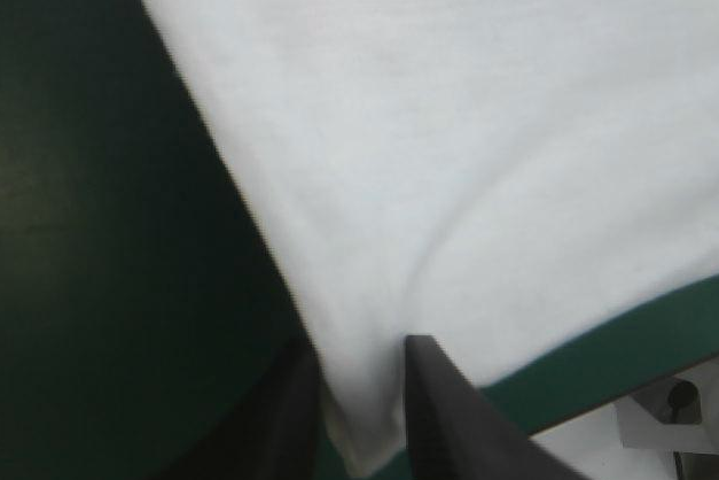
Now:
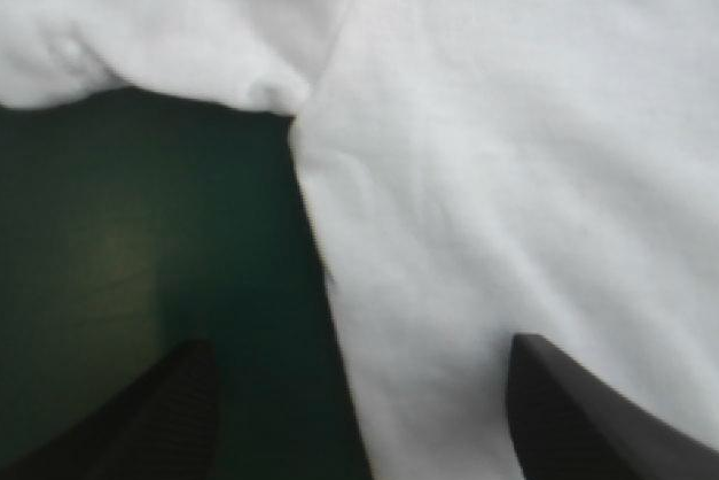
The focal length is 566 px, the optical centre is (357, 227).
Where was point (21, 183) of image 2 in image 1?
out of view
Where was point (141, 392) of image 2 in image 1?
on the gripper
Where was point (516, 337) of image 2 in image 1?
on the gripper
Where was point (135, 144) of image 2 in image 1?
out of view
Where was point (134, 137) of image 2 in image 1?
out of view
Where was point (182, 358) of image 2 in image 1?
on the gripper
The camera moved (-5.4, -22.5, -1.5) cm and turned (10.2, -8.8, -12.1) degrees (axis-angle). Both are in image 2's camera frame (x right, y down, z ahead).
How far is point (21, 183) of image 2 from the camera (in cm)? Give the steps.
Match in image 1: out of view, so can't triangulate
Estimated depth ≈ 12.2 cm
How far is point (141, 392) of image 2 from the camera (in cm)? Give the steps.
Match in image 1: it moves with the camera, so can't triangulate
Estimated depth ≈ 9.3 cm
